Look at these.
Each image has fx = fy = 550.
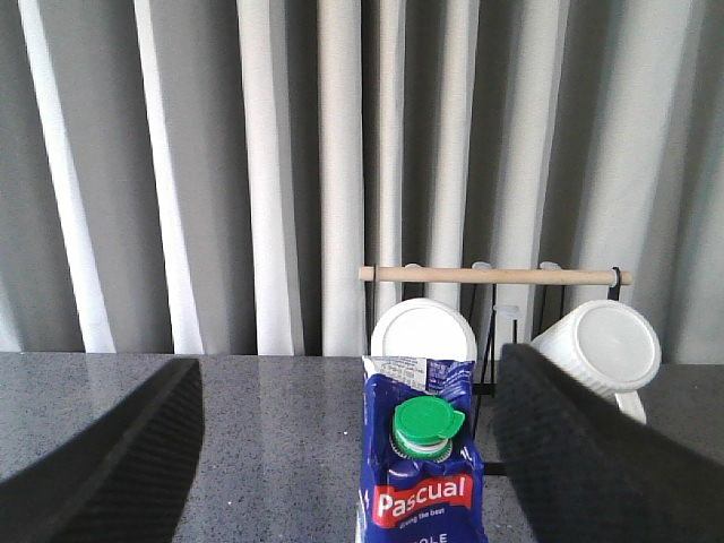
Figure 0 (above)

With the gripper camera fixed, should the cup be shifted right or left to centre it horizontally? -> left
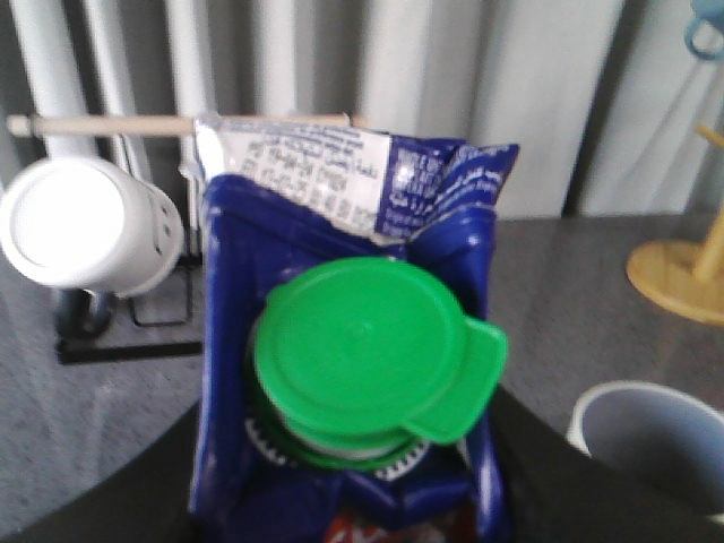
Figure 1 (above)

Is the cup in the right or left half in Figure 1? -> left
